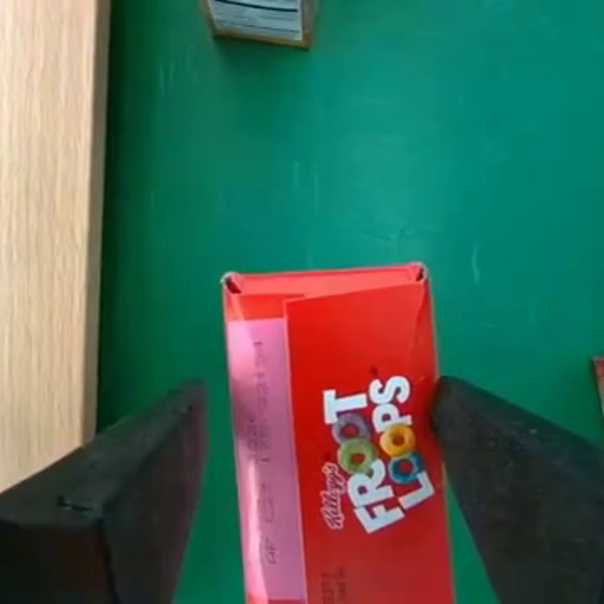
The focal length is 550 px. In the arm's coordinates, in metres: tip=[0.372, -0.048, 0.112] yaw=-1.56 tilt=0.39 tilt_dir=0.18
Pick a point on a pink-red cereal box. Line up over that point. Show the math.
Pink-red cereal box: at (333, 438)
Spot straight below the gripper: (325, 402)
Error right in the image ≈ 0.001 m
Error up in the image ≈ -0.005 m
Image right, in the arm's axes = (cos(yaw), sin(yaw)) = (cos(-1.56), sin(-1.56)) = (0.011, -1.000)
Image up, in the arm's axes = (-sin(yaw), cos(yaw)) = (1.000, 0.011)
Move = error right · image right + error up · image up = 0.001 · (0.011, -1.000) + (-0.005) · (1.000, 0.011) = (-0.005, -0.001) m
Goal = tip + move = (0.372, -0.048) + (-0.005, -0.001) = (0.367, -0.049) m
Length of the move = √((-0.005)² + (-0.001)²) = 0.005 m
Lined up to begin with (within 0.02 m)? 0.005 < 0.02, so yes
